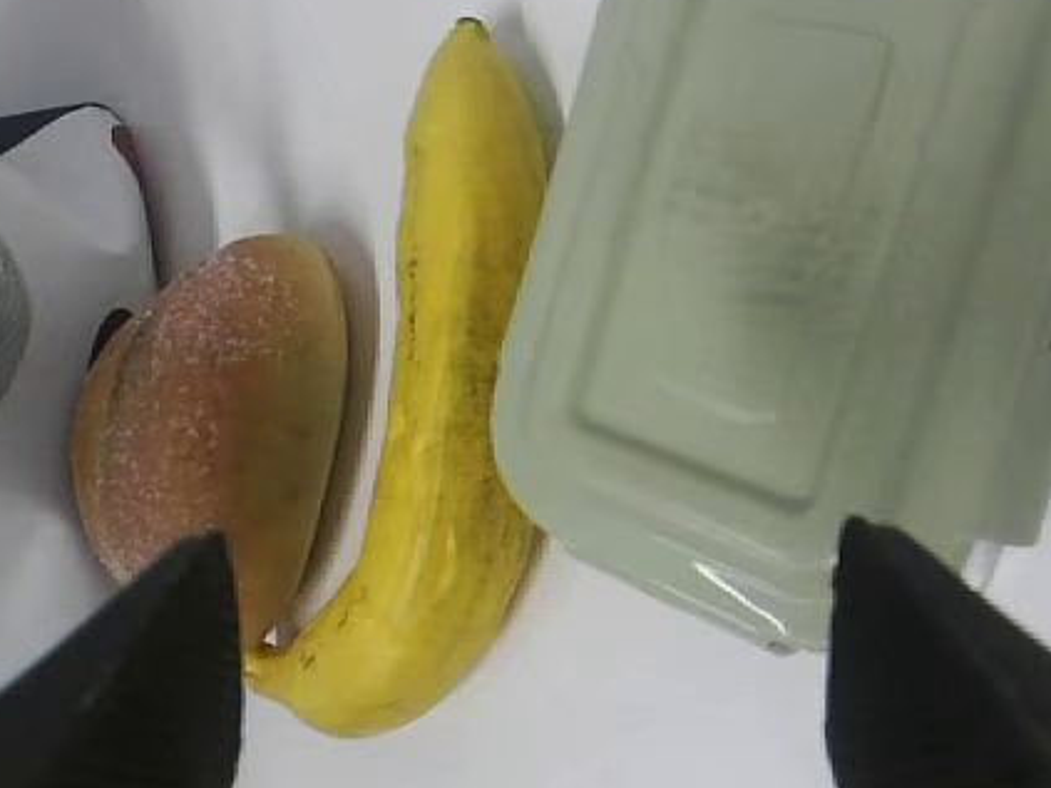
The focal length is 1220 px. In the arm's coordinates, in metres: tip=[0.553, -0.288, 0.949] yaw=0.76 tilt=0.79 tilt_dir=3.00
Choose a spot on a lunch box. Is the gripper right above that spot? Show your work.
Lunch box: pixel (833, 224)
Where the gripper would land: (928, 578)
Error right in the image ≈ 0.002 m
Error up in the image ≈ 0.063 m
Image right, in the arm's axes = (cos(yaw), sin(yaw)) = (cos(0.76), sin(0.76)) = (0.725, 0.689)
Image up, in the arm's axes = (-sin(yaw), cos(yaw)) = (-0.689, 0.725)
Move = error right × image right + error up × image up = 0.002 × (0.725, 0.689) + 0.063 × (-0.689, 0.725) = (-0.042, 0.047) m
Target = tip + move = (0.553, -0.288) + (-0.042, 0.047) = (0.511, -0.241) m
Distance to move = √((-0.042)² + 0.047²) = 0.063 m
Lined up (within 0.02 m)? 0.063 ≥ 0.02, so no
